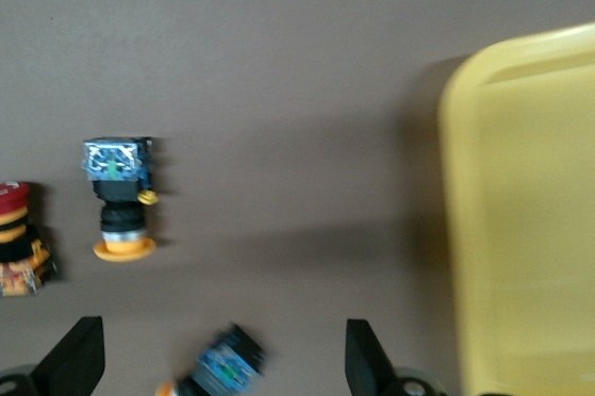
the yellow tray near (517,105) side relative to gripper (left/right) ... Right.
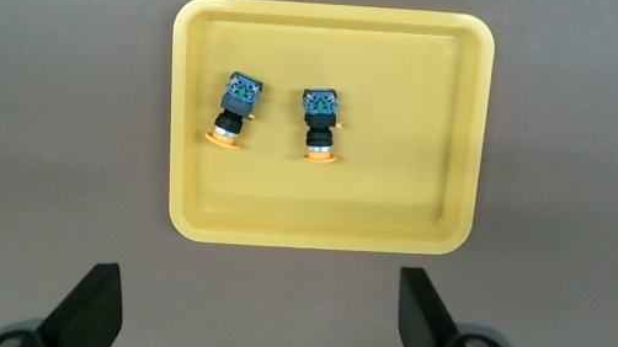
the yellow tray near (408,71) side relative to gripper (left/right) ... Right.
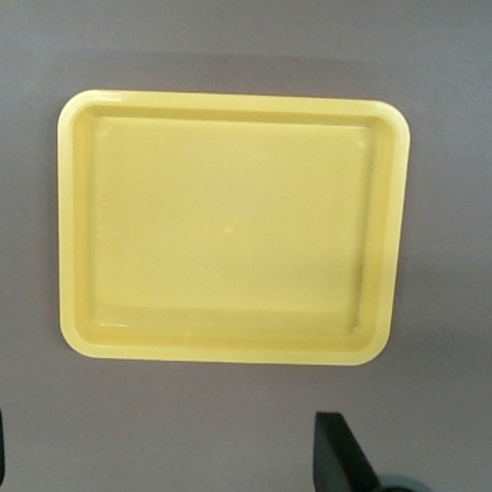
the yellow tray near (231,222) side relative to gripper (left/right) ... Right.
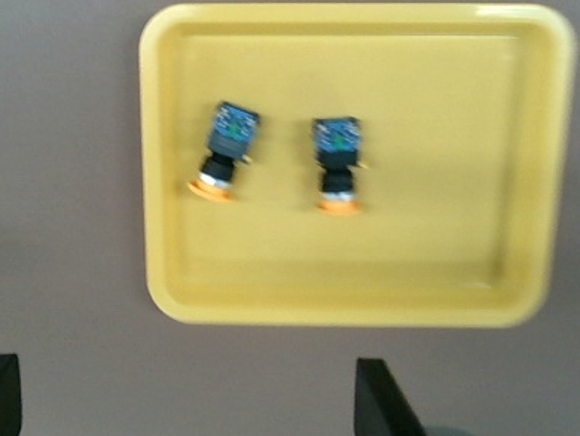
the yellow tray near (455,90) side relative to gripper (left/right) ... Right.
